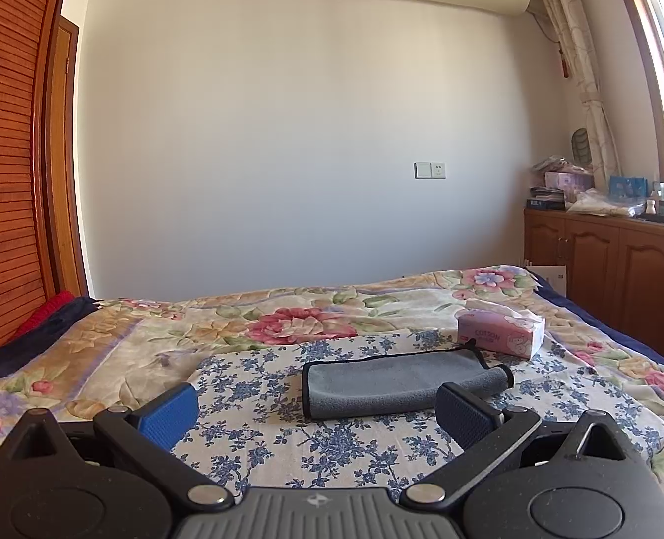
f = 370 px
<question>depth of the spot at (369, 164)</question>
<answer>Approximately 181.9 centimeters.</answer>
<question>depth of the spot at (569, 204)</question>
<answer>Approximately 151.8 centimeters.</answer>
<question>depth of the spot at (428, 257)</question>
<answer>Approximately 192.7 centimeters.</answer>
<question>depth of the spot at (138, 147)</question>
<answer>Approximately 169.1 centimeters.</answer>
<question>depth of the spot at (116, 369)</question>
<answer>Approximately 62.0 centimeters.</answer>
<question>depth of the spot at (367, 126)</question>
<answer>Approximately 178.0 centimeters.</answer>
